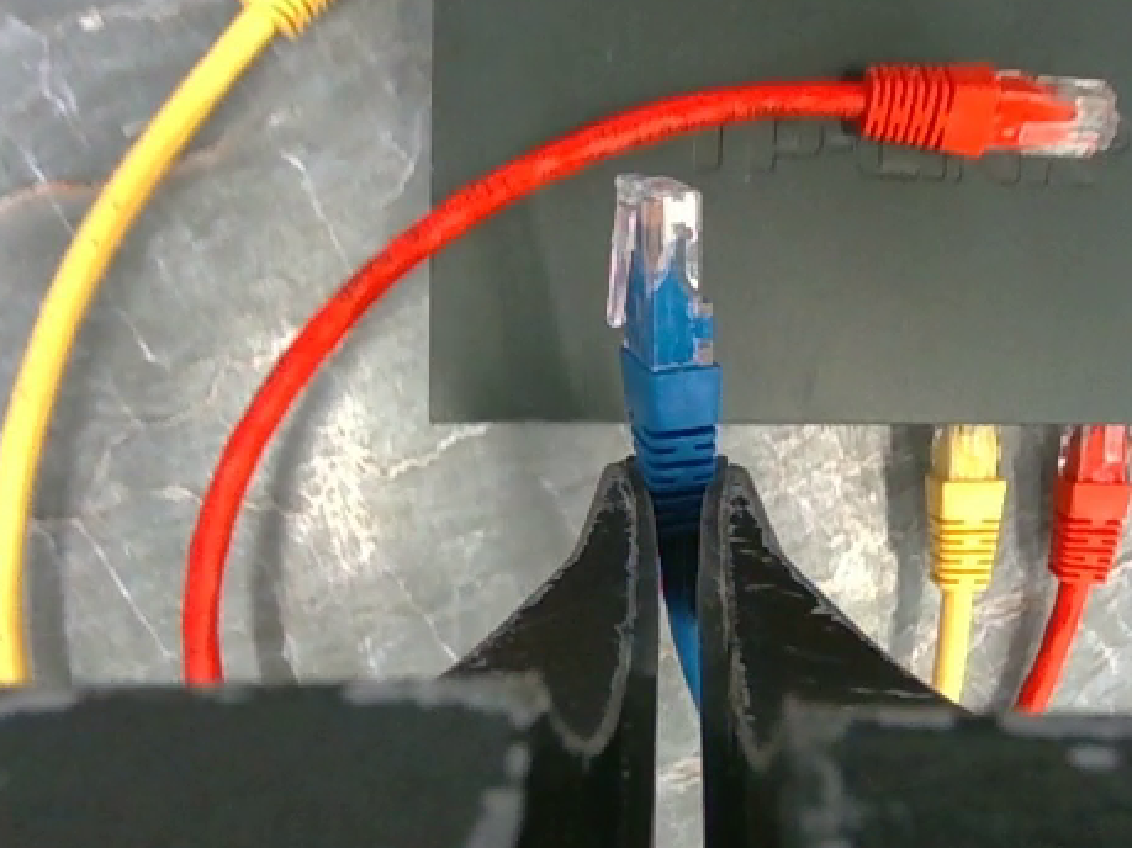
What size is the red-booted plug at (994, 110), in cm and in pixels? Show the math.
True size ≈ 4.3 cm
Edges: (866, 110), (1115, 110)
Size in the image = 1115 - 866 = 249 px
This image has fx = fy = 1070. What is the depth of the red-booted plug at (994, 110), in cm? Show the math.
Distance = focal length · true size / size in the image = 1070 · 4.3 / 249 = 18.5 cm
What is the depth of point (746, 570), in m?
0.104
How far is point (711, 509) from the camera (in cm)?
12.4
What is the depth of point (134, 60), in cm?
18.9
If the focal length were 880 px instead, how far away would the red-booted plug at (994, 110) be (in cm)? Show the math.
Distance = focal length · true size / size in the image = 880 · 4.3 / 249 = 15.2 cm
